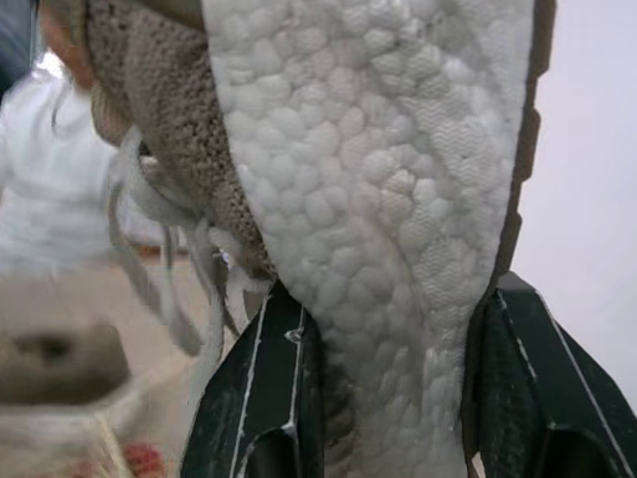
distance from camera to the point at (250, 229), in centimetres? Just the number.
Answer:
7.7
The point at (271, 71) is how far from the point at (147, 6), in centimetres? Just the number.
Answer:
2.2
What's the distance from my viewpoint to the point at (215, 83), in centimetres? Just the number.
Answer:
6.7
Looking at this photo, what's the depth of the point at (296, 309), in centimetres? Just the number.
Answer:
7.0
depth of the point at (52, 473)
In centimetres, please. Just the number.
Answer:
42.4
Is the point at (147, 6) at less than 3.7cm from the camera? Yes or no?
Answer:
no
